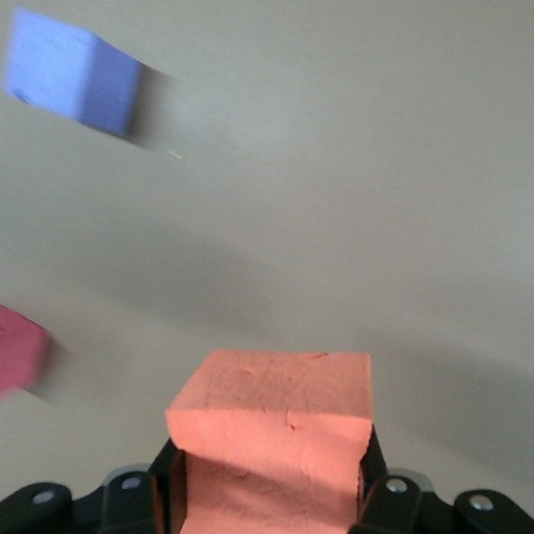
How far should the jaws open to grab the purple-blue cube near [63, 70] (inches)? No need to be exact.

Around 2 inches.

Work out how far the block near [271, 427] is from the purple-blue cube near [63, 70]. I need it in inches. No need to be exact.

Around 12 inches.

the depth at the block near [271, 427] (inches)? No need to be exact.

Around 5 inches.

